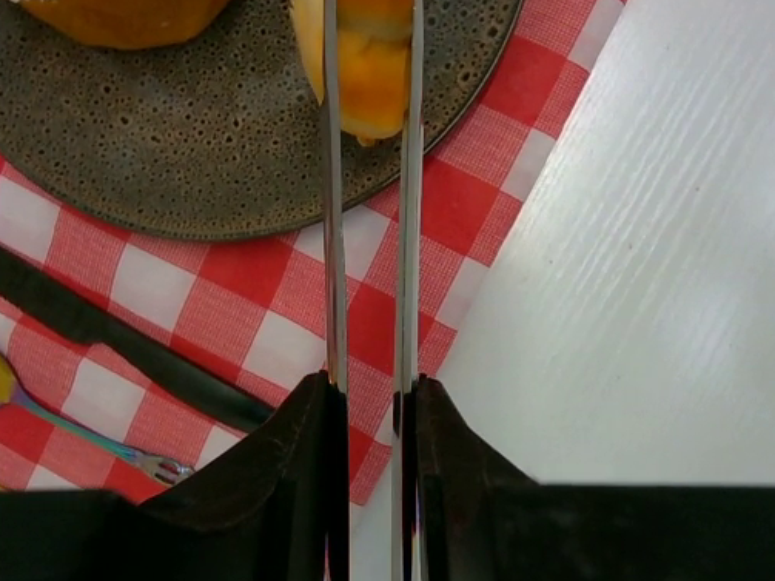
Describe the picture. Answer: A gripper holds a yellow-orange item over a dark speckled plate on a red and white checkered cloth, with a black knife and a shiny fork lying nearby on a white table.
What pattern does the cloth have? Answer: The cloth has a red and white checkered pattern.
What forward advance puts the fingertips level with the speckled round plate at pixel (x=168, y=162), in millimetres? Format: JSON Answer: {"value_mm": 121}
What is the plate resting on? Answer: A checkered cloth
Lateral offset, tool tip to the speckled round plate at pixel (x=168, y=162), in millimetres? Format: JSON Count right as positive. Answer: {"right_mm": -87}
